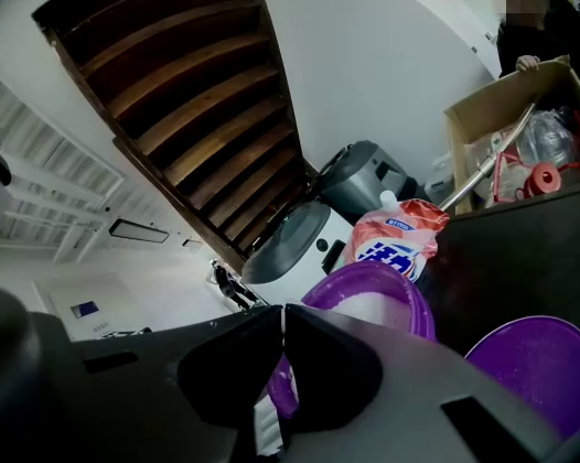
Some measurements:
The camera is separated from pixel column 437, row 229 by 222 mm.
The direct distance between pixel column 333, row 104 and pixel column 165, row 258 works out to 3970 mm.
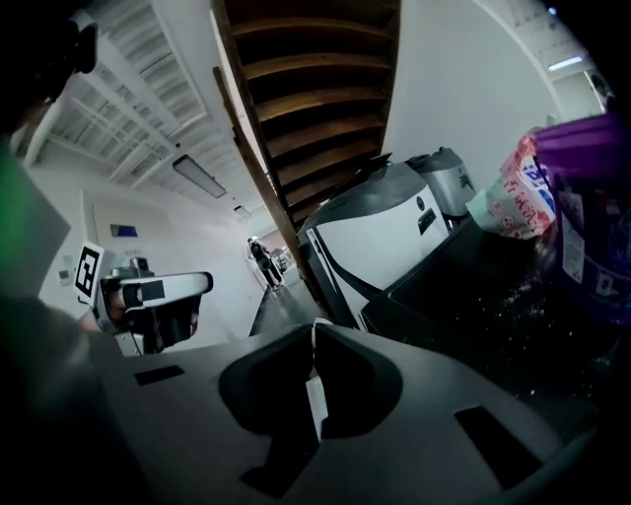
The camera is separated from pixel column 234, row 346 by 66 mm.
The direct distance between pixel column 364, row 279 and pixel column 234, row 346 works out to 491 mm.
